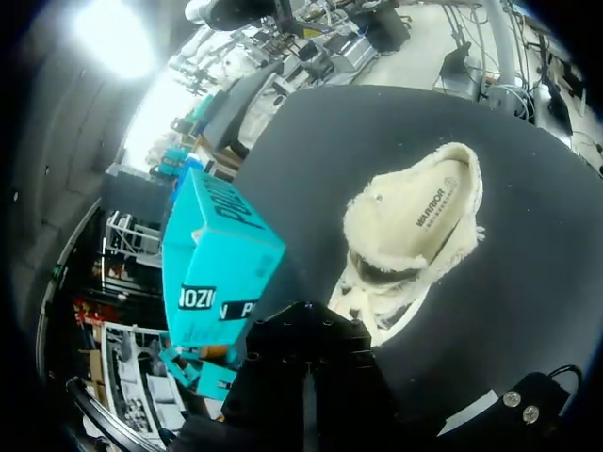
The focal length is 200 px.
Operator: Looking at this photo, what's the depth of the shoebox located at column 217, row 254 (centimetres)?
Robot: 27.4cm.
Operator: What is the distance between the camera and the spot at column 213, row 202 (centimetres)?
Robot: 33.9cm.
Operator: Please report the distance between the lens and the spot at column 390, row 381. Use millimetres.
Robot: 180mm.
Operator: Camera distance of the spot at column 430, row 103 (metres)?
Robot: 0.232m.
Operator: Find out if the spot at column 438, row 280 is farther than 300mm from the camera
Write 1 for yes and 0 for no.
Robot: 0
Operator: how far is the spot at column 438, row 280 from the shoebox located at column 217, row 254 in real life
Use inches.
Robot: 11.7in.
